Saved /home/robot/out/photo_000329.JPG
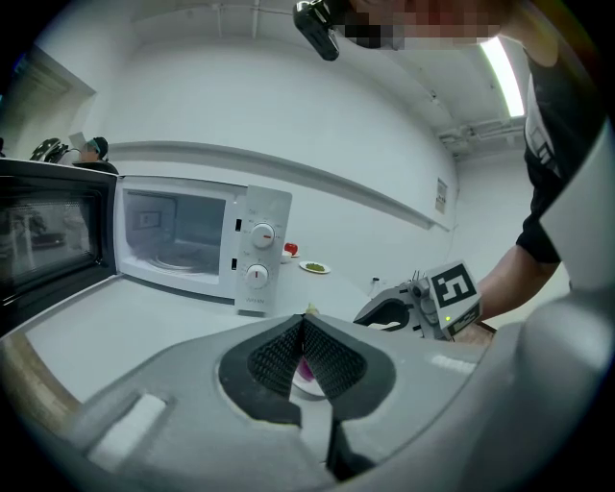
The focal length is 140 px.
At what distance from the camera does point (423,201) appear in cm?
approx. 175.3 centimetres
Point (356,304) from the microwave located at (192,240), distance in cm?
approx. 63.2 centimetres
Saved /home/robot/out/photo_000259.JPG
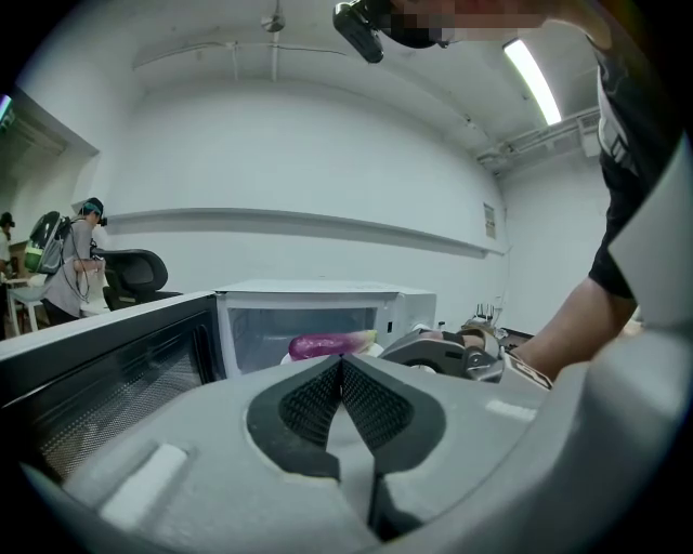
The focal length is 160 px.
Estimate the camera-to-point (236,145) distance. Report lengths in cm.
approx. 99.9 centimetres
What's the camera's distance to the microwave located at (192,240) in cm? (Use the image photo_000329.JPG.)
approx. 48.3 centimetres
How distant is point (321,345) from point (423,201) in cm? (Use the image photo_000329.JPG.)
approx. 251.4 centimetres
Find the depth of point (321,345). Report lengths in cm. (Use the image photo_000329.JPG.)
approx. 7.6 centimetres
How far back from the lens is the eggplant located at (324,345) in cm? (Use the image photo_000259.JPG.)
approx. 19.8 centimetres
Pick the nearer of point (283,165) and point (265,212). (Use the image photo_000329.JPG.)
point (265,212)
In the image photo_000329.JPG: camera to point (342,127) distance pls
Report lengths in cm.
approx. 122.8 centimetres
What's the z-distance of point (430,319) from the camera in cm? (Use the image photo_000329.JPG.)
approx. 15.4 centimetres
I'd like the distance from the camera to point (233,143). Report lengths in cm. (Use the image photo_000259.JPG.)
approx. 98.7 centimetres
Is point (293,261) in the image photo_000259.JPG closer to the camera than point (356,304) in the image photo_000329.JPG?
no
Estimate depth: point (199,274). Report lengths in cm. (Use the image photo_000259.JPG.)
approx. 109.0 centimetres
